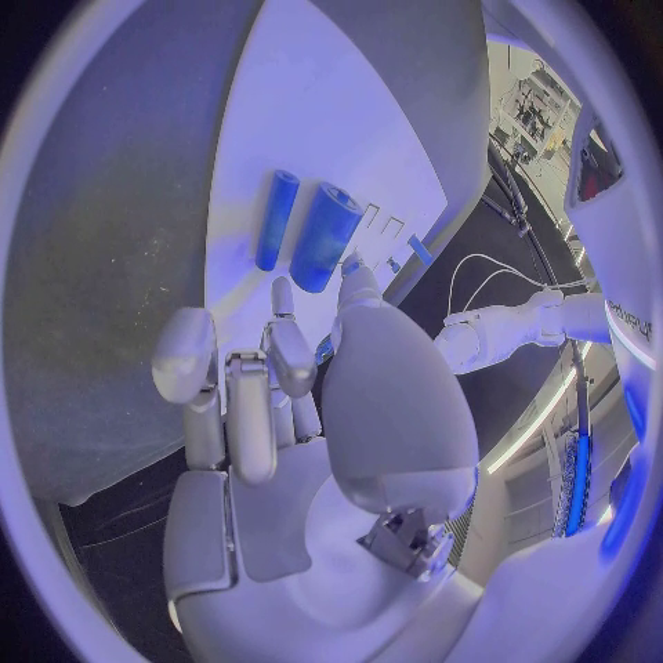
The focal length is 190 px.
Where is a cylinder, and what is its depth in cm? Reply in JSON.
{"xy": [332, 220], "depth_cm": 10.6}
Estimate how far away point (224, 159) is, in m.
0.065
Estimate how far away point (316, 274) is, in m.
0.133
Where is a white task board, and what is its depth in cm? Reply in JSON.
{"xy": [332, 131], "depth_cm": 8.4}
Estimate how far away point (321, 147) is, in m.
0.088
